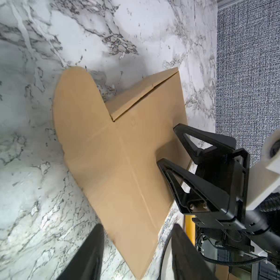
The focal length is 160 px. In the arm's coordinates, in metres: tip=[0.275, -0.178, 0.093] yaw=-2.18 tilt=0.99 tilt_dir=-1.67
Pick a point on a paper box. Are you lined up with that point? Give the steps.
Paper box: at (119, 157)
Spot straight below the gripper: (59, 199)
Offset right in the image ~ 0.026 m
Offset up in the image ~ 0.038 m
Image right, in the arm's axes = (cos(yaw), sin(yaw)) = (cos(-2.18), sin(-2.18)) = (-0.572, -0.820)
Image up, in the arm's axes = (-sin(yaw), cos(yaw)) = (0.820, -0.572)
Move = offset right * image right + offset up * image up = 0.026 * (-0.572, -0.820) + 0.038 * (0.820, -0.572) = (0.016, -0.043) m
Target = tip + move = (0.275, -0.178) + (0.016, -0.043) = (0.291, -0.221) m
Distance to move = sqrt(0.016**2 + (-0.043)**2) = 0.046 m
Lined up (within 0.02 m)? 0.046 >= 0.02, so no
